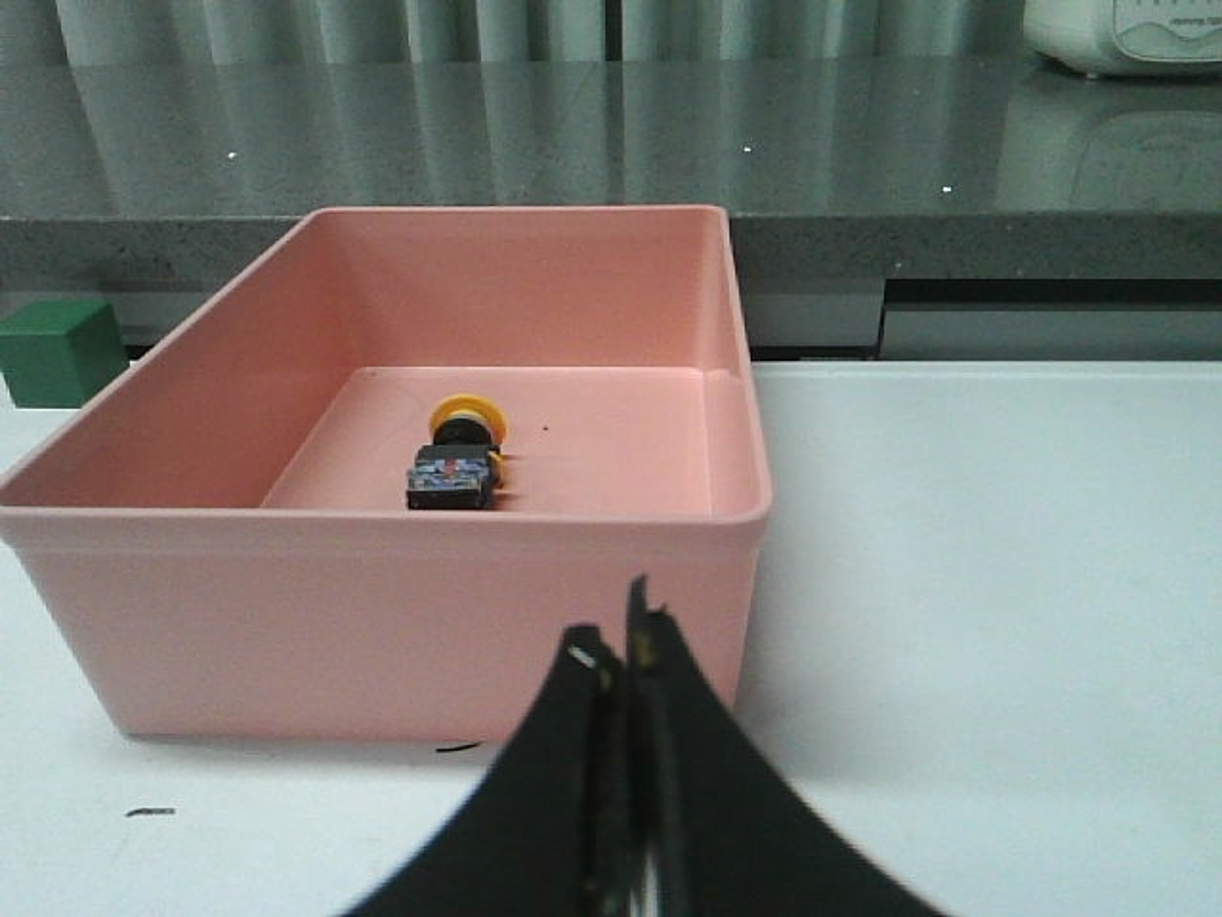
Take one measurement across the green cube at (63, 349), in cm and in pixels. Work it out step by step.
Physical span: about 6.4 cm
Edge pixels: (63, 300), (63, 405)
Span in pixels = 405 - 300 = 105 px
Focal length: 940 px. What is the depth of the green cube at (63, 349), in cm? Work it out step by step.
Distance from the camera = focal length * physical span / span in pixels = 940 * 6.4 / 105 = 57.3 cm
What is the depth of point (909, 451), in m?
0.494
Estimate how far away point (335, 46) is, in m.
1.132
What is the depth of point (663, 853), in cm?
7.1
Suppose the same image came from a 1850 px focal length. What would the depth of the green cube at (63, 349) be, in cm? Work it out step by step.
Distance from the camera = focal length * physical span / span in pixels = 1850 * 6.4 / 105 = 112.8 cm
